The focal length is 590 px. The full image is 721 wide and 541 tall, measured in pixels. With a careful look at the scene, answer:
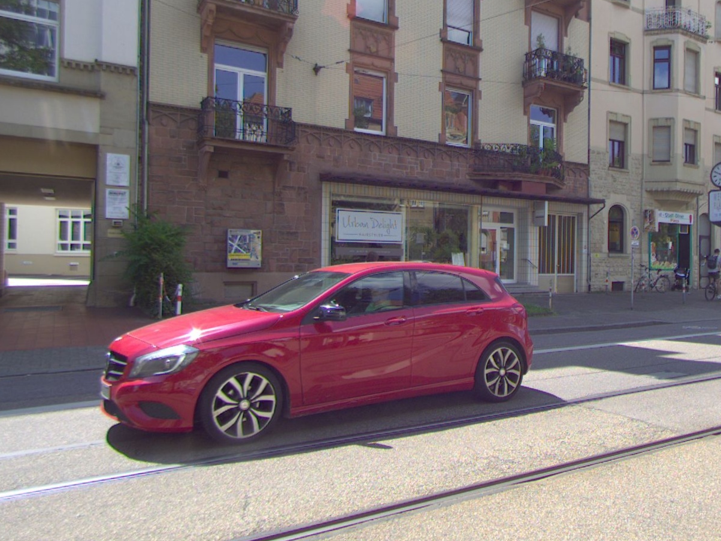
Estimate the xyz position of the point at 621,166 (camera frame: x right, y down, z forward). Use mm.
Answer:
(11255, -4281, 23964)

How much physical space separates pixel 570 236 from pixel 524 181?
13.3 feet

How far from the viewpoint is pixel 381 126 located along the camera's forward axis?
19253mm

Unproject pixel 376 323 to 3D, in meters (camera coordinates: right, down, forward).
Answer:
(0.16, 0.47, 5.43)

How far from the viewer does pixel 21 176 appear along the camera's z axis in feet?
58.6

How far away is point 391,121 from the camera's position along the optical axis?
1918 cm

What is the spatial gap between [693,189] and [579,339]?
18.6 m

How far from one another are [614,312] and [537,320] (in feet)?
33.6

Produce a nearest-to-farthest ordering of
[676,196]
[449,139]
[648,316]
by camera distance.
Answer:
[648,316]
[449,139]
[676,196]

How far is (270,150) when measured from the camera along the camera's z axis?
17229mm

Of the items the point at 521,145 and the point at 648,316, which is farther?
the point at 521,145

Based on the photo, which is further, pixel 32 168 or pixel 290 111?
pixel 290 111

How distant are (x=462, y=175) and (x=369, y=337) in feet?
52.6

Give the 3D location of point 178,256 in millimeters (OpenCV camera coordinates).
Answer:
(-4739, -373, 16624)

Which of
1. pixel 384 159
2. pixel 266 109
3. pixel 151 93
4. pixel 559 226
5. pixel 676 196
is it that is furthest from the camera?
pixel 676 196

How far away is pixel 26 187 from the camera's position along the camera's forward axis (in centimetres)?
2112

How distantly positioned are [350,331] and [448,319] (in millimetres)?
1035

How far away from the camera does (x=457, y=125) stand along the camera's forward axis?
20.6 metres

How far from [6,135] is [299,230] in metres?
7.34

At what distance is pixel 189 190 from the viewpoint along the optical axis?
1672 cm

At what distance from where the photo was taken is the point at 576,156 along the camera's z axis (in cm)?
2286

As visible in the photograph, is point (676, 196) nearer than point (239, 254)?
No

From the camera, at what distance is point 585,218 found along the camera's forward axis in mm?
23079
